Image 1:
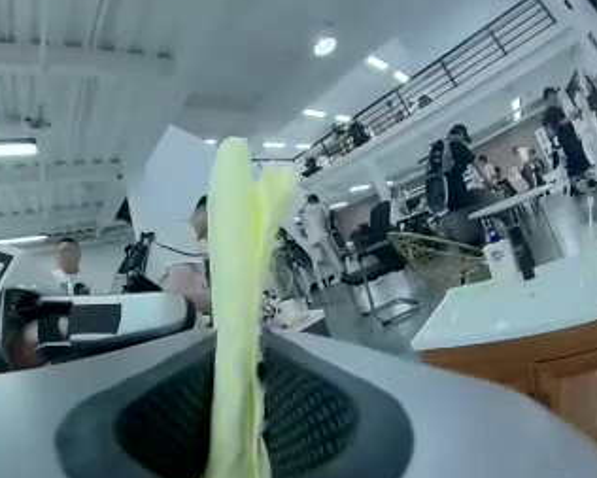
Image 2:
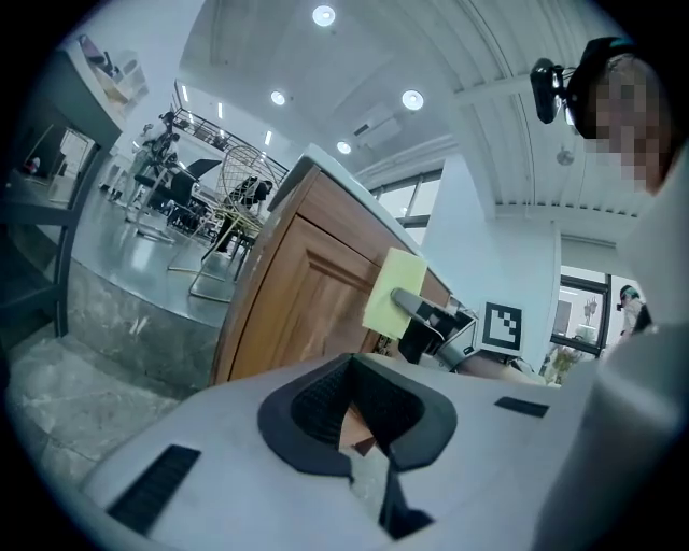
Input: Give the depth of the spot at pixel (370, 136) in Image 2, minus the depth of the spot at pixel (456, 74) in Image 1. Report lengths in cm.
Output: -108
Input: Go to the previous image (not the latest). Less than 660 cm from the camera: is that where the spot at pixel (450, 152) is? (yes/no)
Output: Yes.
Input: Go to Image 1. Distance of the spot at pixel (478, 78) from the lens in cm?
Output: 466
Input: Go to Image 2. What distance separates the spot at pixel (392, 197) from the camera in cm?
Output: 478
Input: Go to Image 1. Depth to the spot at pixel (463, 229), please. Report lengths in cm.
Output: 204
